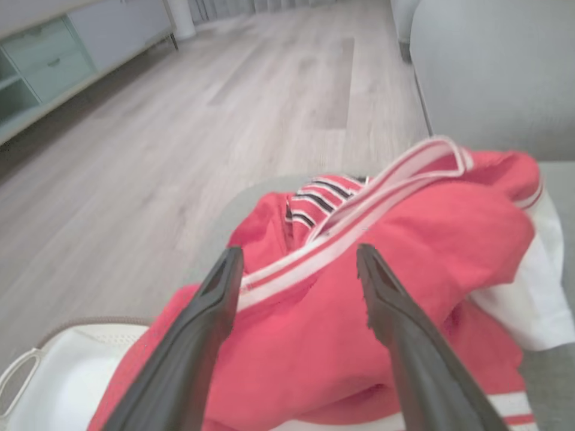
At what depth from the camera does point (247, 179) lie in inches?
40.00

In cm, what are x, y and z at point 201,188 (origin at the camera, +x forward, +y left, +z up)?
(102.8, 29.6, 9.1)

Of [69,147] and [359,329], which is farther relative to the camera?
[69,147]

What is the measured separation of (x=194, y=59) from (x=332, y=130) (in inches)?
65.24

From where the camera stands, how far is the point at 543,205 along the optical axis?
19.0cm

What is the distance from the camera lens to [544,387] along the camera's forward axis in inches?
5.79

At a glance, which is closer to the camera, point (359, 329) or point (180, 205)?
point (359, 329)

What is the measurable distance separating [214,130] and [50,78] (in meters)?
0.980

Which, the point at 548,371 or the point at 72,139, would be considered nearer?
the point at 548,371

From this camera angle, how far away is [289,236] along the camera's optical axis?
23.4 centimetres

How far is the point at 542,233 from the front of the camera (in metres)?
0.184

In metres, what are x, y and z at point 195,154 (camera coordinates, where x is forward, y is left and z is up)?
(1.210, 0.371, 0.248)

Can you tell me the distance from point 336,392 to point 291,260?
0.068m

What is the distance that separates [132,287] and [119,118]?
4.179 feet

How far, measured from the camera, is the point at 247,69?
6.155ft

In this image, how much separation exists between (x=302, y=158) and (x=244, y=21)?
2.707 meters

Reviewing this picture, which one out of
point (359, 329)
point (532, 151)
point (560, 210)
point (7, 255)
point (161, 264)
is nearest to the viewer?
point (359, 329)

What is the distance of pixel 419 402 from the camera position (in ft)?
0.182

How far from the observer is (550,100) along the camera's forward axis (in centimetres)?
43.0

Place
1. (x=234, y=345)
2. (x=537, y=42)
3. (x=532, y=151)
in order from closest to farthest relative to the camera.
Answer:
1. (x=234, y=345)
2. (x=532, y=151)
3. (x=537, y=42)

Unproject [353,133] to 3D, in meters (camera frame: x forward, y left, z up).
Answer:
(1.113, -0.251, 0.309)

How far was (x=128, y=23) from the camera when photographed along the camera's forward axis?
2.049m

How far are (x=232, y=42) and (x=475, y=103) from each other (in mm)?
2416
